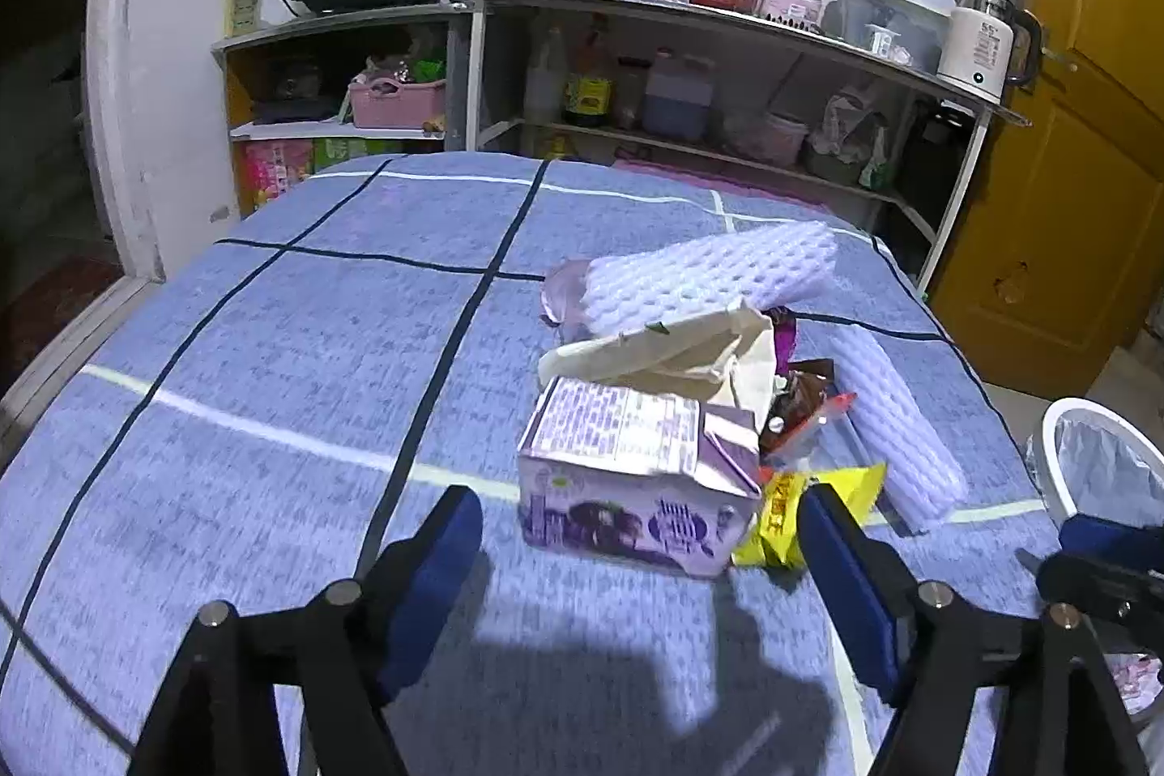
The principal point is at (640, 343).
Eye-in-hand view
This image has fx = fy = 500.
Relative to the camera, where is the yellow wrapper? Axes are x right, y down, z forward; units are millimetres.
(47, 63, 160)
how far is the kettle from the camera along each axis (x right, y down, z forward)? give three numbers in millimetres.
(650, -636, 597)
